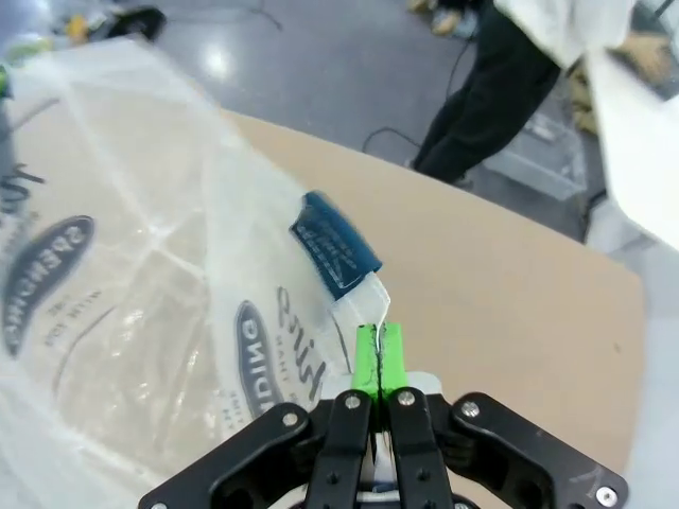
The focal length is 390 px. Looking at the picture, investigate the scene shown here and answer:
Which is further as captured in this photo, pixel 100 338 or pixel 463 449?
pixel 100 338

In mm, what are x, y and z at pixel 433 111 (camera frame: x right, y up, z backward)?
(472, 799, -1905)

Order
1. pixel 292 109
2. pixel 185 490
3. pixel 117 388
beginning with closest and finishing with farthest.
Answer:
pixel 185 490 < pixel 117 388 < pixel 292 109

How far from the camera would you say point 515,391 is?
430 mm

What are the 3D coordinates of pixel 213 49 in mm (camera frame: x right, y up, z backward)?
(-673, 1098, -1701)

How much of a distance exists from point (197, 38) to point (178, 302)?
1.912 meters

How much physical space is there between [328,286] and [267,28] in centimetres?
217.0

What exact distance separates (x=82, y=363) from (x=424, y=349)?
370mm

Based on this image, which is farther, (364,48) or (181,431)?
(364,48)

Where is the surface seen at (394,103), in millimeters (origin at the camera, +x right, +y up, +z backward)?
(254, 814, -1850)

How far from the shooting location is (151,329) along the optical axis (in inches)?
14.04

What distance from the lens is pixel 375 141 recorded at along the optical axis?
1711 millimetres

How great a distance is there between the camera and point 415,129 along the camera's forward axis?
1.813 metres

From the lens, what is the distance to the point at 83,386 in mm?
305

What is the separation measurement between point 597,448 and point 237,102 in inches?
69.37

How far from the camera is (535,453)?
80mm

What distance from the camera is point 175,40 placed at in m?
1.668

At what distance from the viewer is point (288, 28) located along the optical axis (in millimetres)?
1897

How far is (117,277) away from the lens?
14.39 inches

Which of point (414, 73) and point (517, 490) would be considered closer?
point (517, 490)

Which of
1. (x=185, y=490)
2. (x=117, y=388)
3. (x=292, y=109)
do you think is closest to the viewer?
(x=185, y=490)

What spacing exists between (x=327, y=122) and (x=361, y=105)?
227 mm

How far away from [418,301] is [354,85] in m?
1.680
